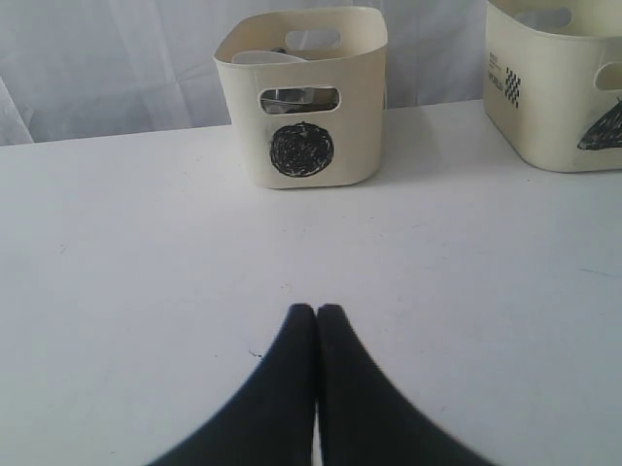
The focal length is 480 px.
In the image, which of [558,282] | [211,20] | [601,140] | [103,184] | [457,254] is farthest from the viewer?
[211,20]

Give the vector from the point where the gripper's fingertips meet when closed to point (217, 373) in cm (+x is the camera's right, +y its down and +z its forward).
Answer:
(-6.4, 7.7, 20.4)

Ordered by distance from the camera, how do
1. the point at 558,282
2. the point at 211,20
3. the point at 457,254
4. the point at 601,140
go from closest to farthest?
the point at 558,282 → the point at 457,254 → the point at 601,140 → the point at 211,20

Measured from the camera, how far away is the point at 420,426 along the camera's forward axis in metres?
0.069

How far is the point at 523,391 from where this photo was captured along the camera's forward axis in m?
0.291

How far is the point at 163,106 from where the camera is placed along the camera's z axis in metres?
0.773

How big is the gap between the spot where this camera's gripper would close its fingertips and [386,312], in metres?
0.248

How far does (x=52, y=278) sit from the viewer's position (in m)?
0.437

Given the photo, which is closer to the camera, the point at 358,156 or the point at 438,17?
the point at 358,156

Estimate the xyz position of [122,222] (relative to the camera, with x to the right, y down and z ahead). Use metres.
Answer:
(-0.197, 0.012, 0.508)

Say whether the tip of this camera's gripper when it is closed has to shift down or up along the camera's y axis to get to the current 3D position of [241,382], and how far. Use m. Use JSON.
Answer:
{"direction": "down", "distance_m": 0.080}

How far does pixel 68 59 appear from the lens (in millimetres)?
733

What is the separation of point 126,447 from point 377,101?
36.3 cm

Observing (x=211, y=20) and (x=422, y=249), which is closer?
(x=422, y=249)

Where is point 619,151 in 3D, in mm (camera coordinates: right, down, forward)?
(303, -58, 471)

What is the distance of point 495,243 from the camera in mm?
418

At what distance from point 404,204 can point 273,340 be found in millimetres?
212

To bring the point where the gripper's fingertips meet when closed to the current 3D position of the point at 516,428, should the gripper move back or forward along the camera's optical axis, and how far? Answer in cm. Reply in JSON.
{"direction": "forward", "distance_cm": 15.1}

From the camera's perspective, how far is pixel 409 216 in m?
0.466

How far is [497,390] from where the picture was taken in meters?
0.293

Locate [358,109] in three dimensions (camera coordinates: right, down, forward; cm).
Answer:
(4.8, -10.0, 47.0)

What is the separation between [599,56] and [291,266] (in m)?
0.322

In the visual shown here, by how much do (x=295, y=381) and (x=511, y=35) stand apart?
20.75 inches

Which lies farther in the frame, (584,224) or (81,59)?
(81,59)

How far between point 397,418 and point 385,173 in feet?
1.596

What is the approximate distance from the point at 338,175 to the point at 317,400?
426 mm

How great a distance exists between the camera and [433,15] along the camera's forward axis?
70.7 centimetres
